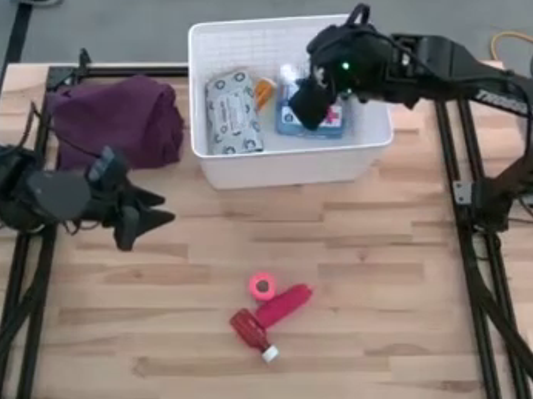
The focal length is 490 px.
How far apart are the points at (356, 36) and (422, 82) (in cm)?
9.8
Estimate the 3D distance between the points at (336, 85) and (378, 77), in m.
0.10
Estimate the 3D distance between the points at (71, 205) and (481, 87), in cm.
52.8
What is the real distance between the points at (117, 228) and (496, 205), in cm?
66.5
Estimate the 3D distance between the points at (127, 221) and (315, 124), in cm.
30.4
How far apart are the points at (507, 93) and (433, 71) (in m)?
0.10
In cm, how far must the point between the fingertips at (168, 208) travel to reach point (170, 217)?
3.1
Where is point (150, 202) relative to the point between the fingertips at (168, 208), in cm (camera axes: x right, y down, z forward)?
-3.1, -0.8, 1.2
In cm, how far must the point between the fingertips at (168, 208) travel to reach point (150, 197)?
3.6
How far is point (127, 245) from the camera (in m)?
0.66
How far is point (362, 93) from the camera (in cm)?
68.8
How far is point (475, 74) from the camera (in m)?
0.61
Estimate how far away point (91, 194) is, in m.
0.69
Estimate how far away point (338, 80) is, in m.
0.72
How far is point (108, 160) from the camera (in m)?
0.69
